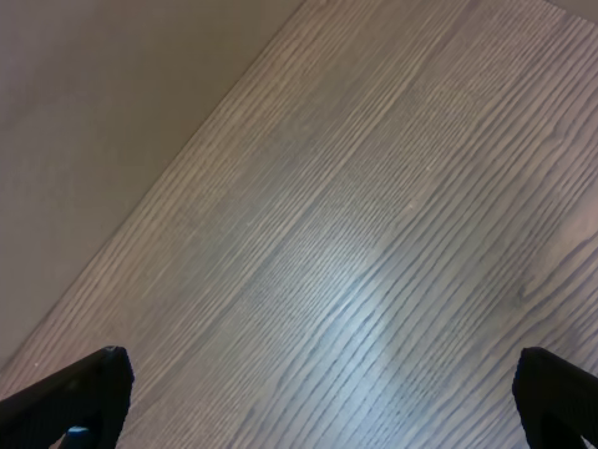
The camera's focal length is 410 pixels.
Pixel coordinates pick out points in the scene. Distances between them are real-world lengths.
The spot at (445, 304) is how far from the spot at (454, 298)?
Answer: 10 mm
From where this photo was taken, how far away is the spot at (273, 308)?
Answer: 409 mm
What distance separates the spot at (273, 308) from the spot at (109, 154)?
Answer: 225 mm
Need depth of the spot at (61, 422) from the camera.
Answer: 74 mm
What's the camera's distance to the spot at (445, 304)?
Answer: 363 mm
